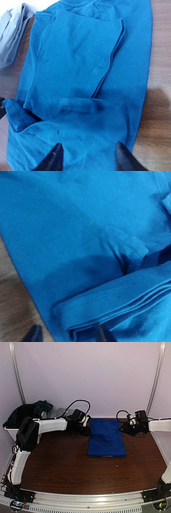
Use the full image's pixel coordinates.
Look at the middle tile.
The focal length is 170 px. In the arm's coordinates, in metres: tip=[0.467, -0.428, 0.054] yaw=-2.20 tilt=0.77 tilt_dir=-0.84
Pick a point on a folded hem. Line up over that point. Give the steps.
Folded hem: at (129, 289)
Where the gripper would land: (64, 327)
Offset right in the picture ≈ 0.044 m
Offset up in the picture ≈ 0.026 m
Picture right, in the arm's axes = (cos(yaw), sin(yaw)) = (cos(-2.20), sin(-2.20)) = (-0.589, -0.808)
Picture up, in the arm's axes = (-sin(yaw), cos(yaw)) = (0.808, -0.589)
Move = offset right × picture right + offset up × picture up = 0.044 × (-0.589, -0.808) + 0.026 × (0.808, -0.589) = (-0.005, -0.051) m
Goal = tip + move = (0.467, -0.428) + (-0.005, -0.051) = (0.462, -0.479) m
Length of the move = √((-0.005)² + (-0.051)²) = 0.051 m
Already lined up (within 0.02 m)? 0.051 ≥ 0.02, so no
